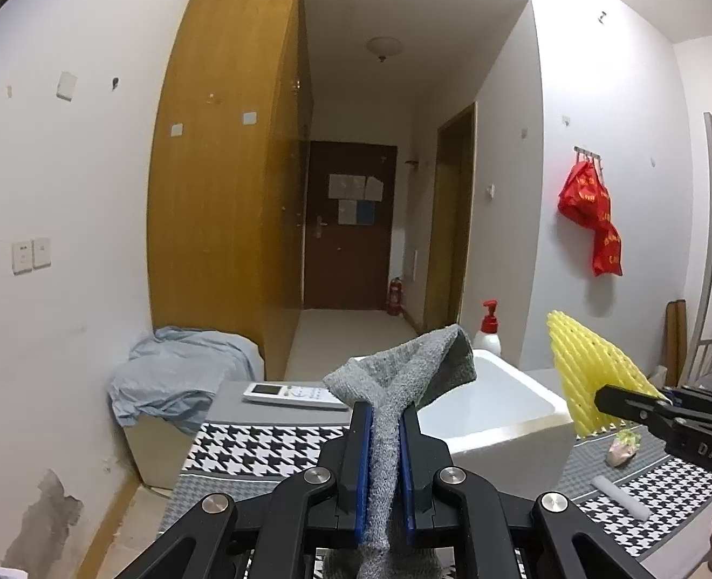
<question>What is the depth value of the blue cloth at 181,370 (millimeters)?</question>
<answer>1119 mm</answer>
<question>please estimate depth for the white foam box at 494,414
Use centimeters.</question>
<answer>32.9 cm</answer>
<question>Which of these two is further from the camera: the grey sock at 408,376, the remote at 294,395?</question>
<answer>the remote</answer>
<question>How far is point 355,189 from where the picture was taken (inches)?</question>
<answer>152.8 in</answer>
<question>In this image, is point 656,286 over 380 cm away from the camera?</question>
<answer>no</answer>
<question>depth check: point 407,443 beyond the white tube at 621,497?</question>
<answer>no</answer>
